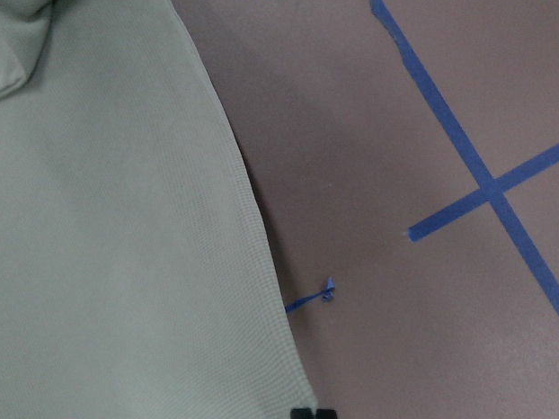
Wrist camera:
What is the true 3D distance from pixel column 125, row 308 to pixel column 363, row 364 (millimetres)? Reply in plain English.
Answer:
The real-world distance between pixel column 125, row 308 and pixel column 363, row 364 is approximately 168 millimetres.
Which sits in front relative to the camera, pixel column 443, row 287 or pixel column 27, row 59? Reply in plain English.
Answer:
Of the two, pixel column 443, row 287 and pixel column 27, row 59, the one nearest the camera is pixel column 443, row 287.
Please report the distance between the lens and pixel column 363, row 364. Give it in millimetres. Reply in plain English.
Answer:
The distance between the camera and pixel column 363, row 364 comes out to 280 millimetres.
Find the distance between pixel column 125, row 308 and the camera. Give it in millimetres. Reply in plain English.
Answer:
Pixel column 125, row 308 appears at a camera distance of 289 millimetres.
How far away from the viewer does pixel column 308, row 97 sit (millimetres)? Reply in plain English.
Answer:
The distance between the lens and pixel column 308, row 97 is 288 millimetres.
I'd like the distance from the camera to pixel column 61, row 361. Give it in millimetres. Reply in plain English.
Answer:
Pixel column 61, row 361 is at a depth of 307 millimetres.
